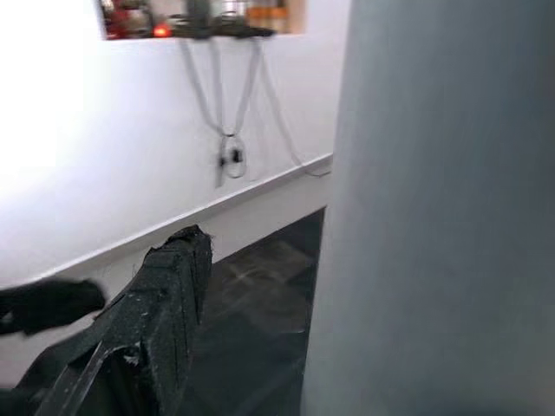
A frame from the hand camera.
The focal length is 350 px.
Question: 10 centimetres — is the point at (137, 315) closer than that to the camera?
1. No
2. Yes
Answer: 2

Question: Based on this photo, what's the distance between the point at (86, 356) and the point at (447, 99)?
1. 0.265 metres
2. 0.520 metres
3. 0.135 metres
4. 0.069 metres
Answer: 4

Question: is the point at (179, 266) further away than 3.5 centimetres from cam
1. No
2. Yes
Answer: 2

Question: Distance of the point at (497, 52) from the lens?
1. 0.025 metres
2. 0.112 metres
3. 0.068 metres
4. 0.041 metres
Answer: 4

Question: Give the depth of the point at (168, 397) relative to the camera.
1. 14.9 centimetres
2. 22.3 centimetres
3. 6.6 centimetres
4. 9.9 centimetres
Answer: 3

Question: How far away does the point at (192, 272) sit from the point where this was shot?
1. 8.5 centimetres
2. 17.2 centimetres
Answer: 1

